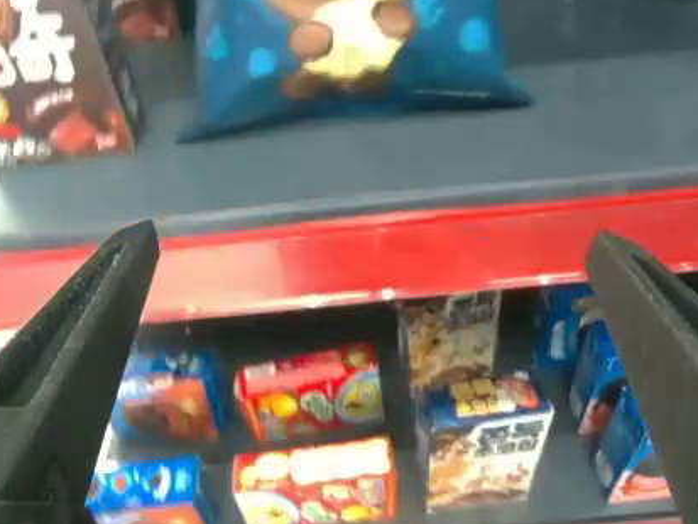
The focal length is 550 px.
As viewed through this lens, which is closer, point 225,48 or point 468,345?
point 225,48

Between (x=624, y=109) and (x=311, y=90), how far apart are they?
18.0 cm

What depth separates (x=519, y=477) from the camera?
54.0cm

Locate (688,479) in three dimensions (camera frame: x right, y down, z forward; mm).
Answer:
(56, 36, 91)

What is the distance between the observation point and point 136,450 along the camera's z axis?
0.63 m

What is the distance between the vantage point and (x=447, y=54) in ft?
0.95

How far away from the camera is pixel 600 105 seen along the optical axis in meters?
0.33

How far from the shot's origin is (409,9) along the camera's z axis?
0.28 meters

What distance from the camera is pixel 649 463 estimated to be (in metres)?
0.52

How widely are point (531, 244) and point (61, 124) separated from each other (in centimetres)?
26.4

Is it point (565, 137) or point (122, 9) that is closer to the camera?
point (565, 137)

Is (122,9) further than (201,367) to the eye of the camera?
No

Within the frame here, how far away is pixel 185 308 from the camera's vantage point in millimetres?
277

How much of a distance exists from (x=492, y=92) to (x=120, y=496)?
482 mm

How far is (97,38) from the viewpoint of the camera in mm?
279

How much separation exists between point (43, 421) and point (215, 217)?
7.99 inches

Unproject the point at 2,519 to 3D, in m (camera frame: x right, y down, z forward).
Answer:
(-0.041, 0.030, 0.062)

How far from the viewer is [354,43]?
28.0 cm

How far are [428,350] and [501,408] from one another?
0.514 feet

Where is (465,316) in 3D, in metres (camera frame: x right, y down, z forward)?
(0.127, 0.061, 0.609)

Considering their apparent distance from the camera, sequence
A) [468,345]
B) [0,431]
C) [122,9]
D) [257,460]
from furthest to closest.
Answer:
[468,345], [257,460], [122,9], [0,431]

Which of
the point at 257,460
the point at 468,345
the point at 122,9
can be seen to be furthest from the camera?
the point at 468,345

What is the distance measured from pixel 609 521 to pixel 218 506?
0.41 m
